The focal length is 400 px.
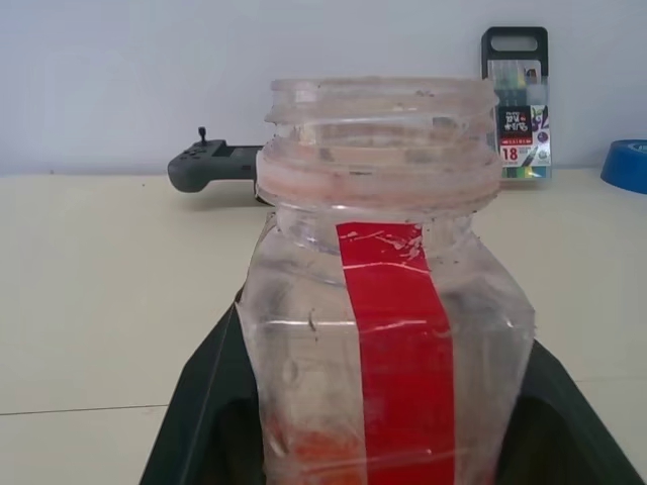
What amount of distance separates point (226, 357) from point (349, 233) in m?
0.029

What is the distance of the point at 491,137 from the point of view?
1.568 ft

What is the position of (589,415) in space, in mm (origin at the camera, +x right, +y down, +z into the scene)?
(42, 27, 63)

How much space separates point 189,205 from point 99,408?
0.910 feet

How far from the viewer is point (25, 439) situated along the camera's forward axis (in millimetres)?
182

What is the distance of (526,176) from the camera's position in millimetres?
483

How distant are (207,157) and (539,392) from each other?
0.395 m

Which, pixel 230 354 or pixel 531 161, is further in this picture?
pixel 531 161

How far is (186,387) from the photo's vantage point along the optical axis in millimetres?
63

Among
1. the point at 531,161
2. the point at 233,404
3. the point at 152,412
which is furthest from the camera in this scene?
the point at 531,161

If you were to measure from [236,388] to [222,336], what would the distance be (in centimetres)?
1.3

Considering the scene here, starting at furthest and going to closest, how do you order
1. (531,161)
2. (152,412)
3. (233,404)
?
1. (531,161)
2. (152,412)
3. (233,404)

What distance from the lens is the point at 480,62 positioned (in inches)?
20.08

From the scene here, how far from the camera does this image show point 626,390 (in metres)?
0.208

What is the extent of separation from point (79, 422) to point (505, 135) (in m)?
0.491

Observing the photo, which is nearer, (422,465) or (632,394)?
(422,465)

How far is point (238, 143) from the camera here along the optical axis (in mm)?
529

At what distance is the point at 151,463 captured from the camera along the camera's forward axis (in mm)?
53

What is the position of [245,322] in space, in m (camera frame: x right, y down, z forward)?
(-0.013, 0.013, 0.065)

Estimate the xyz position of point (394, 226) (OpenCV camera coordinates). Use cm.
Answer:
(1.1, -0.3, 6.5)

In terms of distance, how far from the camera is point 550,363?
7.1 centimetres
